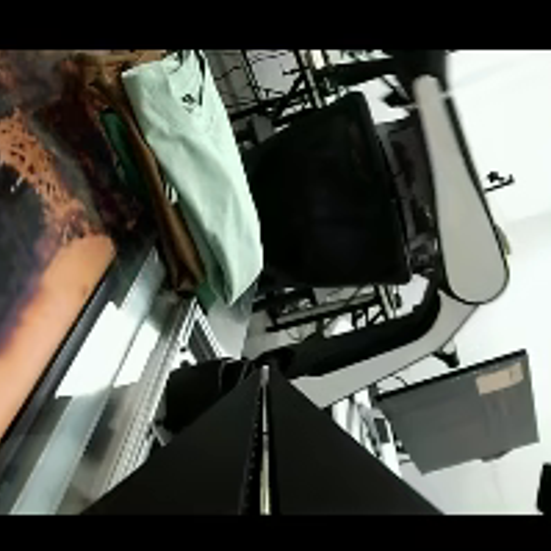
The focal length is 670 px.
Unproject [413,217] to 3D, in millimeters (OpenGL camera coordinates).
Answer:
(364, 153, -1765)

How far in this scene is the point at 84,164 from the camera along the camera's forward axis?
2.468 feet

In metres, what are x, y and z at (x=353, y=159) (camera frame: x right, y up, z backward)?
(0.202, 0.303, -1.749)

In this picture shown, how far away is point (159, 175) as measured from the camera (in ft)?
2.70

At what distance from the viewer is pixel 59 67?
2.423ft

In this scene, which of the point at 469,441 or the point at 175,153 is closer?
the point at 175,153

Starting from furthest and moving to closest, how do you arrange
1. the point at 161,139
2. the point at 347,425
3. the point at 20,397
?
the point at 347,425 > the point at 161,139 > the point at 20,397

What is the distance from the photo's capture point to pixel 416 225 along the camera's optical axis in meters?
1.77

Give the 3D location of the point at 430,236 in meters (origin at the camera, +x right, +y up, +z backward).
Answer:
(0.415, 0.104, -1.793)

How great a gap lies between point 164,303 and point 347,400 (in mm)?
1125

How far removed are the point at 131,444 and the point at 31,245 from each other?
0.23 m

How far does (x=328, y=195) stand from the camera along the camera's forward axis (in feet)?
5.88

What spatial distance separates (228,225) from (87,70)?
10.40 inches

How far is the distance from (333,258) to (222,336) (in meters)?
0.81

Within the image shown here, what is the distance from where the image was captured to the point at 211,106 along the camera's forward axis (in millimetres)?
915

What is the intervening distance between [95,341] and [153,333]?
132 millimetres

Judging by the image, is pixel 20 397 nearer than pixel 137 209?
Yes

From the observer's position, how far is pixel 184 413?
0.75m

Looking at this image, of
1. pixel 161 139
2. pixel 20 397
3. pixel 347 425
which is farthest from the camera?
pixel 347 425

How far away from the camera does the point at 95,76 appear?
764mm

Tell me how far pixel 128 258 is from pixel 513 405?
1375mm

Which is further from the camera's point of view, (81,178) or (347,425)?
(347,425)

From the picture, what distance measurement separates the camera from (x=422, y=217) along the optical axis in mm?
1768
